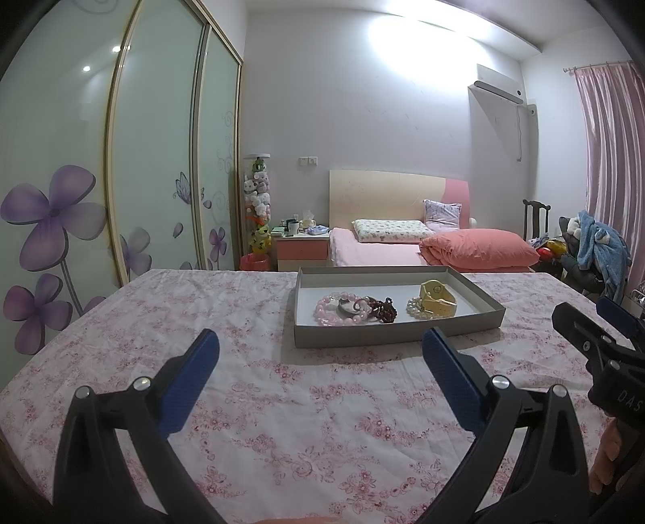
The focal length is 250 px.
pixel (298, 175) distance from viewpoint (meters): 2.2
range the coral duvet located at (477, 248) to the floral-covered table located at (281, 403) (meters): 1.3
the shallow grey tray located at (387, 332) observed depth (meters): 0.3
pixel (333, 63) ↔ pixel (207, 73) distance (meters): 1.3
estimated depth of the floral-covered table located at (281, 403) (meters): 0.2
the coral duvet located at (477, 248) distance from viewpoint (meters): 1.2
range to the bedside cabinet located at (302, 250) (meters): 2.1
